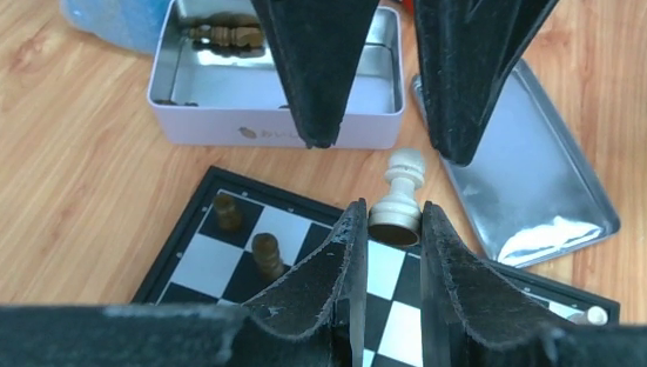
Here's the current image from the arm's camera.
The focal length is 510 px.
Q1. Depth estimate for the point at [424, 233], please. [cm] Round it. Number only.
A1. 12

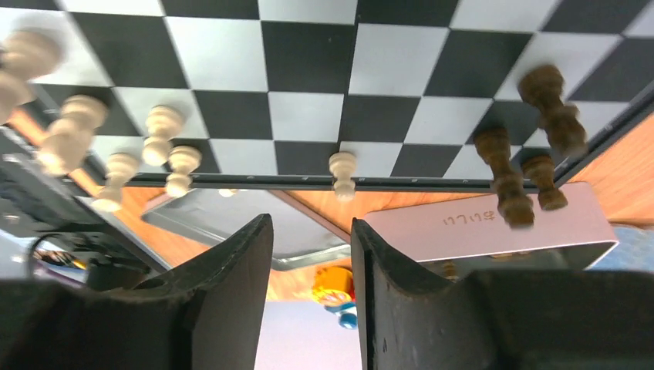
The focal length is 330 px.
Q2. Depth estimate for the point at [39, 140], please. [cm] Round it. Number only.
A2. 21

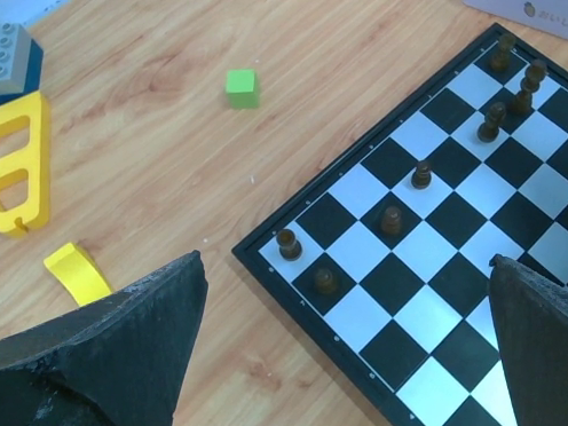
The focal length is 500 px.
Q3. Depth estimate for the point at [381, 126], please. [cm] Round it. Number only.
A3. 41

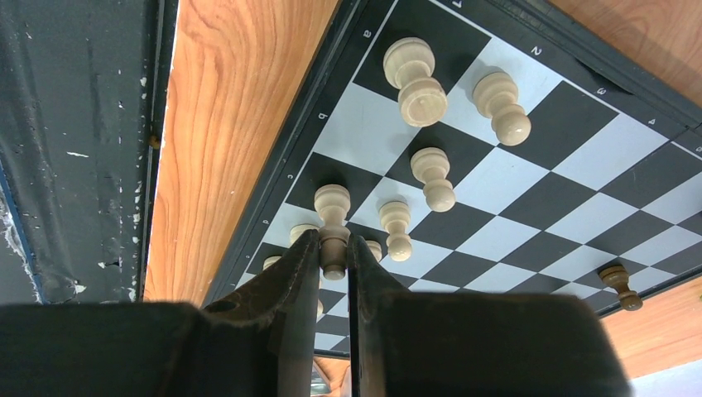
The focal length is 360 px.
Q4. Depth estimate for the point at [182, 295], please. [cm] Round it. Number only.
A4. 28

